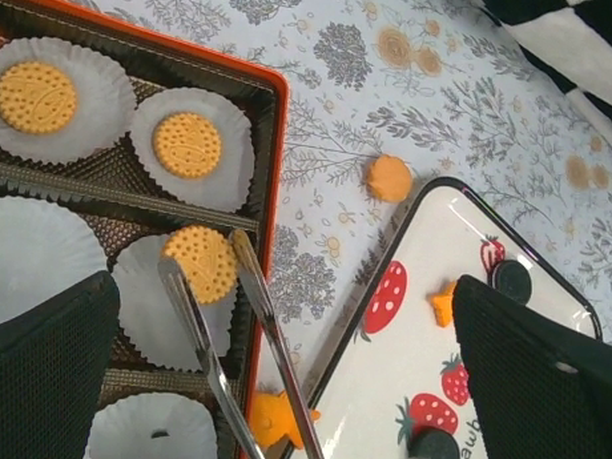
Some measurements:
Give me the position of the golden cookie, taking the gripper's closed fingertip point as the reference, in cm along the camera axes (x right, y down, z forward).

(-5.2, 0.9, 17.8)

